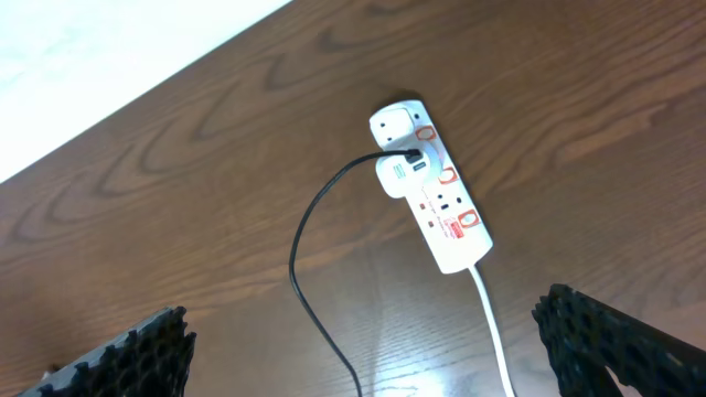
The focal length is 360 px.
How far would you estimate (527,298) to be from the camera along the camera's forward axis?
399 millimetres

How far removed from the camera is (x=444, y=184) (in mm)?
404

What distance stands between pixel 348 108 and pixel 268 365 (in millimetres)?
358

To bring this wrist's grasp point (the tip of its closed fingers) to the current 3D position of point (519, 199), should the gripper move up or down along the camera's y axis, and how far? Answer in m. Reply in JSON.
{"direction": "up", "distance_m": 0.032}

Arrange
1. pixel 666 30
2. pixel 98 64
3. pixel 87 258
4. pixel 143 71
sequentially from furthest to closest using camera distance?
pixel 87 258 > pixel 143 71 > pixel 98 64 > pixel 666 30

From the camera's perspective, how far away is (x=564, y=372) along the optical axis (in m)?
0.079

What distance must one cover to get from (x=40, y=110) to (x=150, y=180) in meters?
0.172

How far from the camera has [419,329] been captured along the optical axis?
0.429 meters

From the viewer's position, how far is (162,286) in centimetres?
53.0

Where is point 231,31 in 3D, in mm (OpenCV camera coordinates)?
(-169, -235, 507)

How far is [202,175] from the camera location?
0.520 metres

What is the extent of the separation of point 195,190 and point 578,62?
0.517m

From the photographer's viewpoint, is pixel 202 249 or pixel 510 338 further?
pixel 202 249

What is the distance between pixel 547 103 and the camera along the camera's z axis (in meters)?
0.405

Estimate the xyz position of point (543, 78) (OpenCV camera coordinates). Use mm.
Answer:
(222, -135, 407)

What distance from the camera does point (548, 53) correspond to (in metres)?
0.406

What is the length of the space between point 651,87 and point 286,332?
1.683 feet

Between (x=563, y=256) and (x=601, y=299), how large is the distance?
0.189ft

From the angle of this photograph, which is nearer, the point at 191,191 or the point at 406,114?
the point at 406,114

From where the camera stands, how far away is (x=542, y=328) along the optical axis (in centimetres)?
8.3

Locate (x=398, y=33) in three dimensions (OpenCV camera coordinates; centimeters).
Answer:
(6.2, -20.7, 45.3)

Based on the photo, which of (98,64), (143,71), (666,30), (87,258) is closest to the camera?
(666,30)

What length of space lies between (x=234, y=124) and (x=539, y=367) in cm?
49.6

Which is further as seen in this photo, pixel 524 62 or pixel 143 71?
pixel 143 71

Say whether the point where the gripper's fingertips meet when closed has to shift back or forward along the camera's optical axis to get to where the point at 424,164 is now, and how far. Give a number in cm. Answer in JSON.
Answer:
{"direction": "forward", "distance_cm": 28.4}

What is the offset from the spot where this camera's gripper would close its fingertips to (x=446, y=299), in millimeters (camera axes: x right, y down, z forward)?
(114, 87, 328)

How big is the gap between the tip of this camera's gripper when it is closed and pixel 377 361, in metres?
0.386
